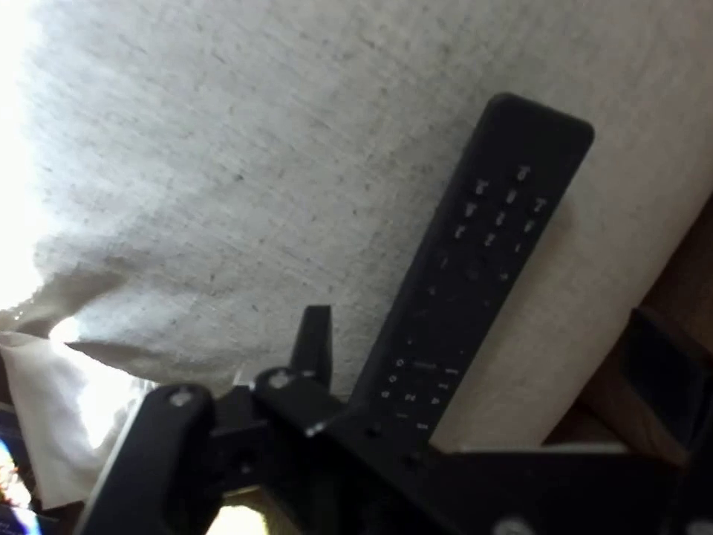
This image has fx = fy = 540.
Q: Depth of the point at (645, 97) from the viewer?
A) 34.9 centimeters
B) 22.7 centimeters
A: B)
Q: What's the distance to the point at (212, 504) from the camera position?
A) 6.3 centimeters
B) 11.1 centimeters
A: B)
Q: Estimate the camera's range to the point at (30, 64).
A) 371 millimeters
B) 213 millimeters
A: B)
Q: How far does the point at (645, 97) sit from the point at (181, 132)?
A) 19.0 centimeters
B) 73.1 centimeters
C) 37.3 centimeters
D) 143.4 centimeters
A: A)
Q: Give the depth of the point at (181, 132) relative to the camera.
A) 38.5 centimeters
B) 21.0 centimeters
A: B)
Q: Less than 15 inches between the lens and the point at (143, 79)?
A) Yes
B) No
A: A)
